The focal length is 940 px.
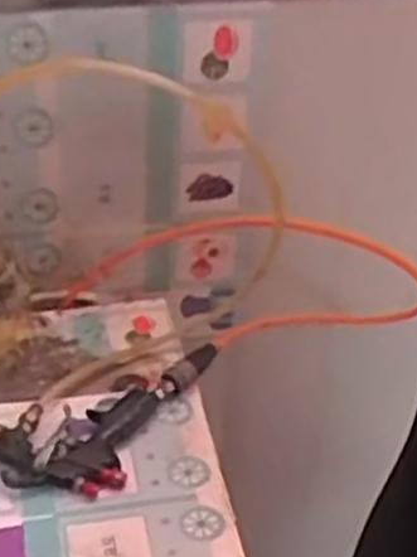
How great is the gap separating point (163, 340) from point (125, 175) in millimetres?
163

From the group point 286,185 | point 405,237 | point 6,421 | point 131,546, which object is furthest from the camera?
point 405,237

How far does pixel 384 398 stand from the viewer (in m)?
1.334

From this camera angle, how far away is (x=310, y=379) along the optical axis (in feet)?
4.140

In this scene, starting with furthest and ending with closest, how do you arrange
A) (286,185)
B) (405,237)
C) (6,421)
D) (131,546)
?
(405,237) → (286,185) → (6,421) → (131,546)

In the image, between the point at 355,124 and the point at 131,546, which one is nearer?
the point at 131,546

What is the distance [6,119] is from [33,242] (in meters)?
0.143

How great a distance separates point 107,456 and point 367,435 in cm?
63.7

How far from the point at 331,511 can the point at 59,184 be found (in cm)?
72.8

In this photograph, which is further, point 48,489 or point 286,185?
point 286,185

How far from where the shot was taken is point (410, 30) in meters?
1.001

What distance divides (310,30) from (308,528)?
0.762m

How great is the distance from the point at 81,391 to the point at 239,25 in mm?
353

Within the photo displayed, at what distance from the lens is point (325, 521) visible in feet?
4.550

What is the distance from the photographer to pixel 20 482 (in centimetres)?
77.7

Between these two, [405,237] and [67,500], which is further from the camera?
[405,237]

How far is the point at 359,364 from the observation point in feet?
4.222

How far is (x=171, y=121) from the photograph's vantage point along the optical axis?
89.9 centimetres

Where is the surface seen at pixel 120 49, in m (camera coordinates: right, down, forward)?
(-0.077, -0.195, 0.855)

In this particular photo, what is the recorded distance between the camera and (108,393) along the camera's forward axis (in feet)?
2.856

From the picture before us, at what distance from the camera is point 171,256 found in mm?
985

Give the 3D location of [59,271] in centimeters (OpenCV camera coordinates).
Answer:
(-15.0, -0.6, 95.9)

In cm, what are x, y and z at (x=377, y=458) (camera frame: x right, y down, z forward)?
(25.3, 26.7, 137.7)
